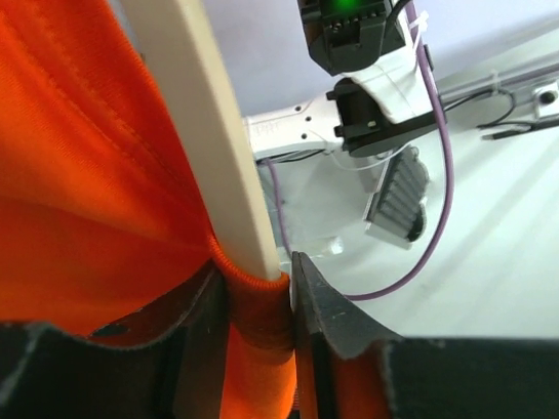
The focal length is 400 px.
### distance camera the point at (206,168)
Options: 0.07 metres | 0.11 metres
0.11 metres

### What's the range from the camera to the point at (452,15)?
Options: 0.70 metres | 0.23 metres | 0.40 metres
0.70 metres

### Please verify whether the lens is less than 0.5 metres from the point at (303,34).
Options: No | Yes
No

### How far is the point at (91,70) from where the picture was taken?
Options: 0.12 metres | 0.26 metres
0.12 metres

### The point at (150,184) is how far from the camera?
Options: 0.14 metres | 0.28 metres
0.14 metres

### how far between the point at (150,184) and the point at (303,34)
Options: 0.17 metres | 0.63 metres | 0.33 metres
0.63 metres

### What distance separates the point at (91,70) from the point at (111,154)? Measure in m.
0.03 metres.

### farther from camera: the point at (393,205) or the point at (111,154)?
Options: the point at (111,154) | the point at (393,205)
the point at (393,205)

